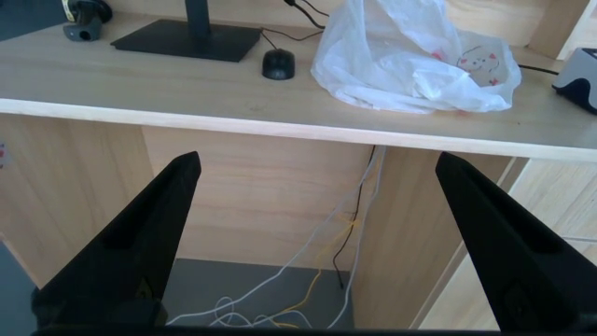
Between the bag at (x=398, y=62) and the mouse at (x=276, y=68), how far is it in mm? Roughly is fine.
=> 176 mm
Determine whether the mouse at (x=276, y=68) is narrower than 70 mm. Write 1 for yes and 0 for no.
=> 1
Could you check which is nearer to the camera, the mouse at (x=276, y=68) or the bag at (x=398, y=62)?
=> The bag
